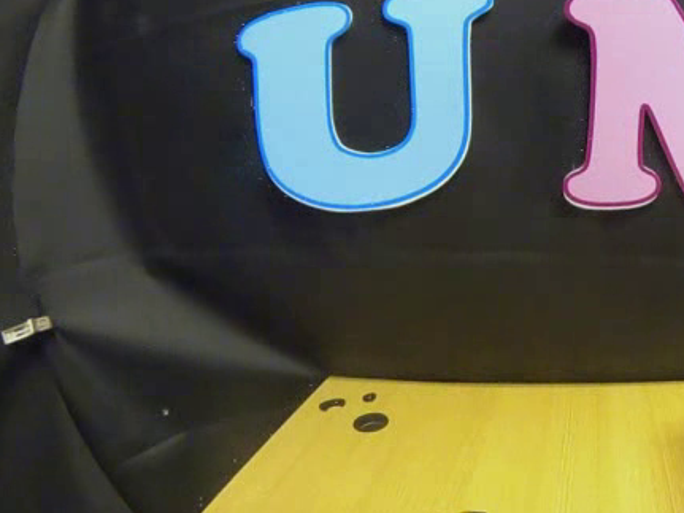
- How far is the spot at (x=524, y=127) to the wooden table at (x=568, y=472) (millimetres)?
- 451 mm
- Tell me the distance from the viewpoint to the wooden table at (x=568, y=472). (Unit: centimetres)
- 48.3 cm
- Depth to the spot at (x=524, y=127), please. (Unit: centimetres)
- 52.8 cm
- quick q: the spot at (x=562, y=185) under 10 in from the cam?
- no
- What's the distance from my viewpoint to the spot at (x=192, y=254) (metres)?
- 0.743 m
